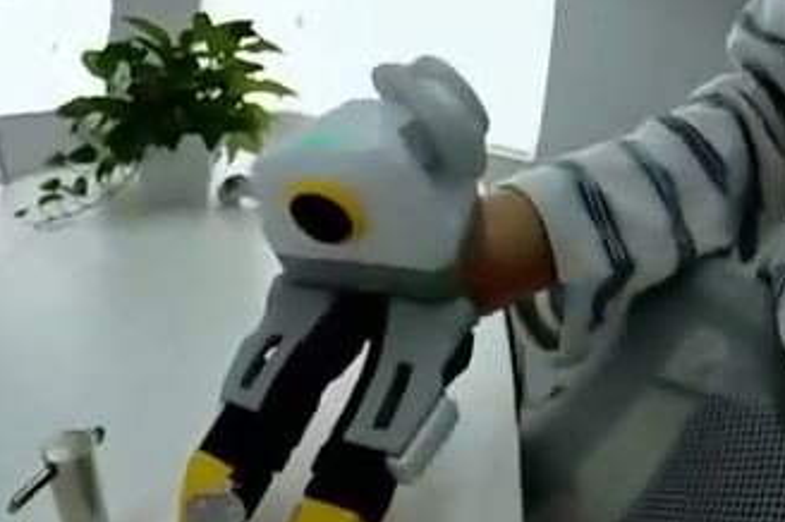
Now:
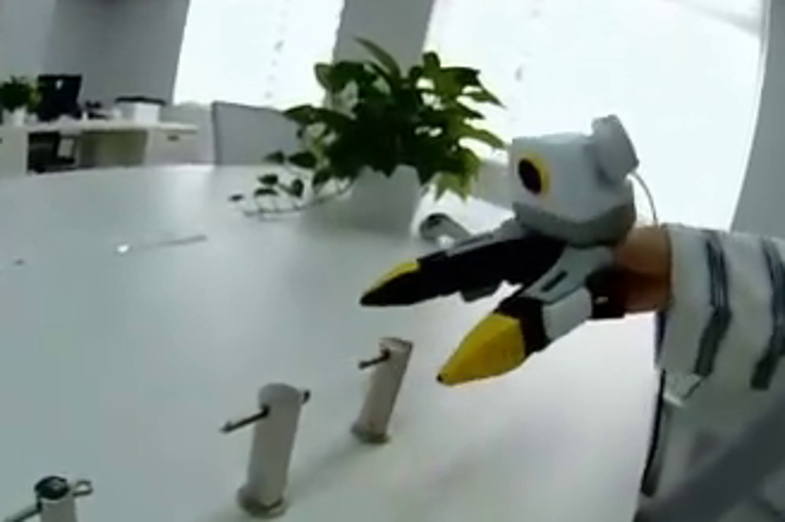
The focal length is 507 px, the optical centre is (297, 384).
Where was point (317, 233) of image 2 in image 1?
[110, 227]
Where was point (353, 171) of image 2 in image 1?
[137, 153]
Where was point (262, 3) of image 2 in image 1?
[33, 6]
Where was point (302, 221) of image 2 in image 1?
[94, 218]
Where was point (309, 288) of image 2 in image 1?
[108, 289]
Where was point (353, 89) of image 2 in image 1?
[125, 70]
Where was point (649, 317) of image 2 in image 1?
hidden
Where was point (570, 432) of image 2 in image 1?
hidden
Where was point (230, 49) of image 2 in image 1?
[7, 59]
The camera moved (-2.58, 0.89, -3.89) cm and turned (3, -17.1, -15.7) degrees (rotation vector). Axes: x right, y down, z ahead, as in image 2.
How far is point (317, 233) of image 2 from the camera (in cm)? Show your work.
Same point in image 1: (110, 227)
Lens distortion: too large to triangulate
Depth ≈ 77.7 cm
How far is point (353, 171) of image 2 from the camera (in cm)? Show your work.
Same point in image 1: (137, 153)
Lens distortion: too large to triangulate
Depth ≈ 79.9 cm
